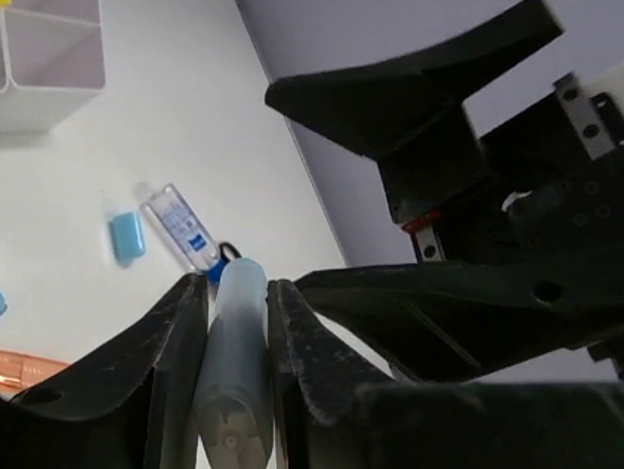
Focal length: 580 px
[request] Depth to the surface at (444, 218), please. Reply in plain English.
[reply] The camera sees the surface at (444, 218) at a depth of 26.3 cm.
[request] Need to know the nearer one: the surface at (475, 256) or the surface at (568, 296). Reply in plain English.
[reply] In this photo, of the surface at (475, 256) and the surface at (568, 296), the one closer to the camera is the surface at (568, 296).
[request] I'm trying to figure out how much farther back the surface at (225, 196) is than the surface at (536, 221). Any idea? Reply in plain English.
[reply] Seen from the camera, the surface at (225, 196) lies further off than the surface at (536, 221) by about 44.9 cm.
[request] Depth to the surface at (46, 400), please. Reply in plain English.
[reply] The depth of the surface at (46, 400) is 7.0 cm.
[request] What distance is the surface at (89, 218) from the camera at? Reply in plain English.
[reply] Relative to the camera, the surface at (89, 218) sits at a depth of 47.8 cm.
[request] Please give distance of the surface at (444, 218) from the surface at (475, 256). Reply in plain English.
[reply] Measured point to point, the surface at (444, 218) and the surface at (475, 256) are 2.2 cm apart.
